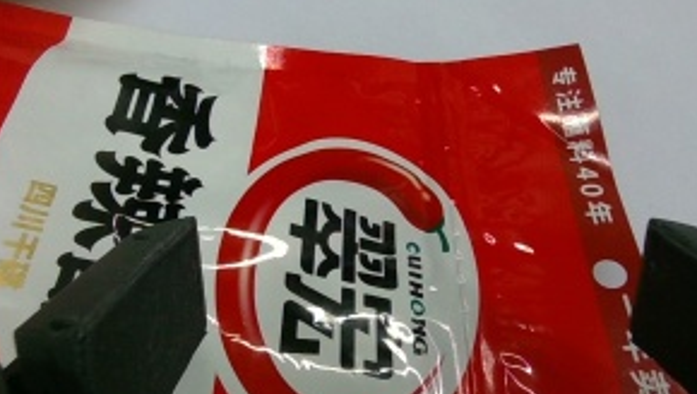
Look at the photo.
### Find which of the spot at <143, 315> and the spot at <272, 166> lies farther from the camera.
the spot at <272, 166>

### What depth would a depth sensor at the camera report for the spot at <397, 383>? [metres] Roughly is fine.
0.12 metres

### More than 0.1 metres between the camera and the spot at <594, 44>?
yes

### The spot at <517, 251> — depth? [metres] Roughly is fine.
0.13 metres

